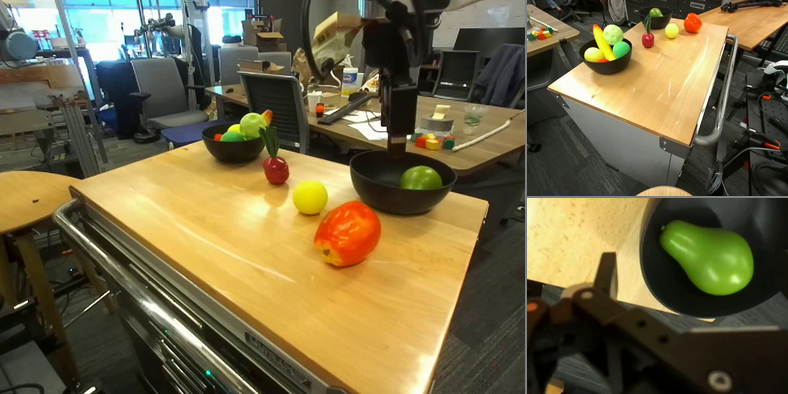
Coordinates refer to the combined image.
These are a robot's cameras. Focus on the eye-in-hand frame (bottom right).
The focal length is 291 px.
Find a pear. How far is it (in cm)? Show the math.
Location: (713, 262)
Edges: (666, 252), (754, 268)
Span in pixels = √((754 − 666)² + (268 − 252)²) = 89 px
Physical span ≈ 8.3 cm
Depth = focal length × physical span ÷ span in pixels = 291 × 8.3 ÷ 89 = 27.1 cm
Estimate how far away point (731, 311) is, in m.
0.277
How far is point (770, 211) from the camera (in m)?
0.296
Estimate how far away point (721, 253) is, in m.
0.257
